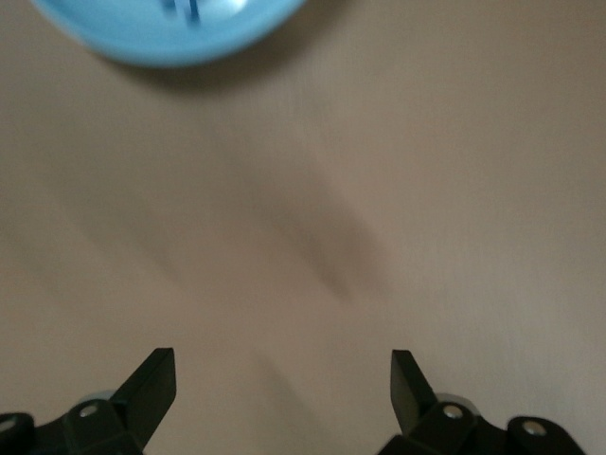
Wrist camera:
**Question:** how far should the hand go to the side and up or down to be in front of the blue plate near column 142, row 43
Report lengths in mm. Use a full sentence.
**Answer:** The end effector points straight at the blue plate near column 142, row 43 after shifting 77 mm to the left and 159 mm up.

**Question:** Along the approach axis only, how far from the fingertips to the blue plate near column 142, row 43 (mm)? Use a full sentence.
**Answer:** The approach-axis offset between the TCP and the blue plate near column 142, row 43 is 43 mm.

